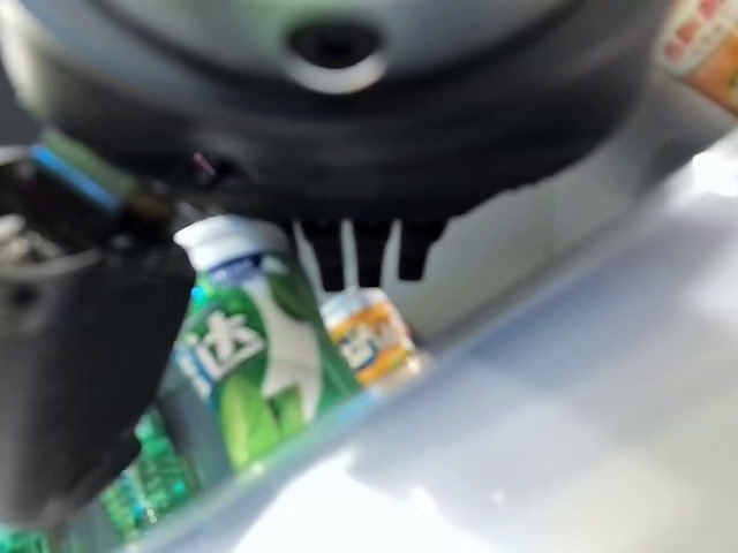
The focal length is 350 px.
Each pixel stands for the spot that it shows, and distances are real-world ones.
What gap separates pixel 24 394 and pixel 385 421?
0.078 meters

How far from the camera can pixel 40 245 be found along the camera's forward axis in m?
0.061

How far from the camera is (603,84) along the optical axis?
5.2cm

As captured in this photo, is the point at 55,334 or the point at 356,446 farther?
the point at 356,446

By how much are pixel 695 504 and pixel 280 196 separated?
95 millimetres

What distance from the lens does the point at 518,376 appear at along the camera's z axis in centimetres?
8.4

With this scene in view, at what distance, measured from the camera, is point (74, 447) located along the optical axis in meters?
0.078

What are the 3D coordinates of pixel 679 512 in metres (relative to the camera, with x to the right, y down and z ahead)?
(0.055, 0.039, 0.060)

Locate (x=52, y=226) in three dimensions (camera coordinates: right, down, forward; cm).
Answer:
(-5.4, -1.1, 6.0)

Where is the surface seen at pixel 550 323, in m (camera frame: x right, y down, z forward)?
(0.046, 0.009, 0.089)

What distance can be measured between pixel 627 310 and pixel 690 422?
1.29 inches

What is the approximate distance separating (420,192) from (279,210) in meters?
0.032

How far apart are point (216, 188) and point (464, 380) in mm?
69

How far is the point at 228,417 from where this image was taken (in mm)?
95

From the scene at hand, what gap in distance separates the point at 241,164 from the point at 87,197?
28mm

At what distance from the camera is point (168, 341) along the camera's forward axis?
86 mm

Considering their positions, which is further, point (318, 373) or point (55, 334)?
point (318, 373)

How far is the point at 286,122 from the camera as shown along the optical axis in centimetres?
5.1

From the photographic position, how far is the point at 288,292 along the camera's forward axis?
4.40 inches

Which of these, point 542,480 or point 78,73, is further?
point 542,480

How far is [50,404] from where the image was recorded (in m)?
0.070

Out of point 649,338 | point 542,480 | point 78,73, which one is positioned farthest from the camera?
point 649,338

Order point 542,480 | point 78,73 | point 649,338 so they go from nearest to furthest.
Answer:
point 78,73
point 542,480
point 649,338
